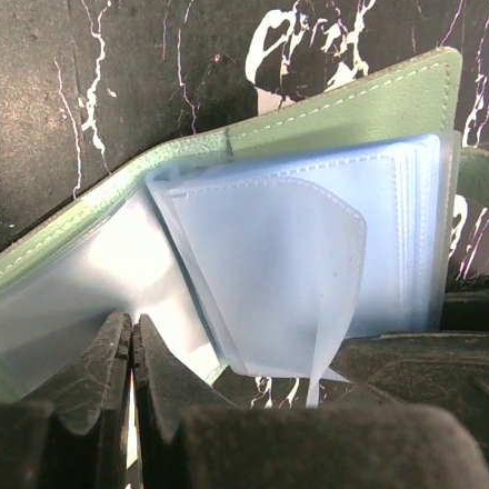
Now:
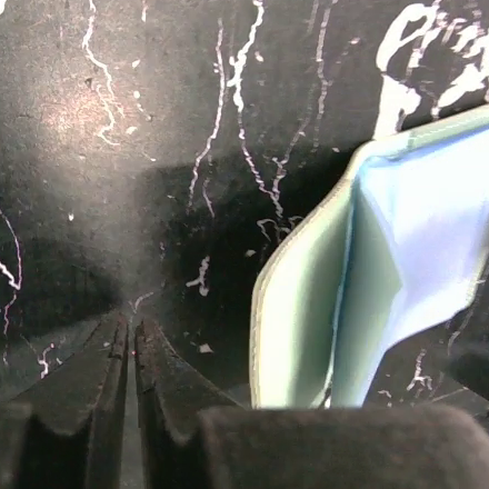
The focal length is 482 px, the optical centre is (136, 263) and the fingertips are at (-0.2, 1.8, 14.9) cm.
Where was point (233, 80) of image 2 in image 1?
[87, 122]
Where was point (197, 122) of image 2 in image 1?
[55, 176]
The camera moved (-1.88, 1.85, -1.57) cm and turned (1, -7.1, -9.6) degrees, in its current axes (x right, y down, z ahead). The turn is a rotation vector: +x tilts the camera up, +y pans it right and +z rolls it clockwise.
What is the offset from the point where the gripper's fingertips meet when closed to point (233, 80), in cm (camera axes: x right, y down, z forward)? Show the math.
Match in image 1: (87, 122)
Lens distortion: small
Corrected for the turn = (87, 122) rotated by (-1, 7.1, 9.6) degrees = (170, 130)
Parallax in x = 170 - 233 = -63 px
Pixels from centre = 170 - 136 = 34 px
Depth = (focal length × move right - pixels from centre × move ahead) / parallax = (482 × (-1.88) - 34 × (-1.57)) / (-63) = (-906.16 - (-53.38)) / (-63) = -852.78 / (-63) = 13.5 cm
Right of the camera = (x - centre x) × depth / focal length = (233 - 136) × 13.5 / 482 = 2.7 cm
Down from the camera = (y - centre y) × depth / focal length = (80 - 263) × 13.5 / 482 = -5.1 cm
Offset = (right, down, depth) - fingertips = (2.7, -5.1, 13.5) - (-0.2, 1.8, 14.9) = (2.9, -6.9, -1.4) cm
Between the fingers? no
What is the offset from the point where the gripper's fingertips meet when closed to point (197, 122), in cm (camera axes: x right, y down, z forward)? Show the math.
Match in image 1: (55, 176)
Lens distortion: small
Corrected for the turn = (55, 176) rotated by (-1, 7.1, 9.6) degrees = (130, 178)
Parallax in x = 130 - 197 = -67 px
Pixels from centre = 130 - 136 = -6 px
Depth = (focal length × move right - pixels from centre × move ahead) / parallax = (482 × (-1.88) - (-6) × (-1.57)) / (-67) = (-906.16 - 9.42) / (-67) = -915.58 / (-67) = 13.7 cm
Right of the camera = (x - centre x) × depth / focal length = (197 - 136) × 13.7 / 482 = 1.7 cm
Down from the camera = (y - centre y) × depth / focal length = (122 - 263) × 13.7 / 482 = -4.0 cm
Offset = (right, down, depth) - fingertips = (1.7, -4.0, 13.7) - (-0.2, 1.8, 14.9) = (1.9, -5.8, -1.2) cm
Between the fingers? no
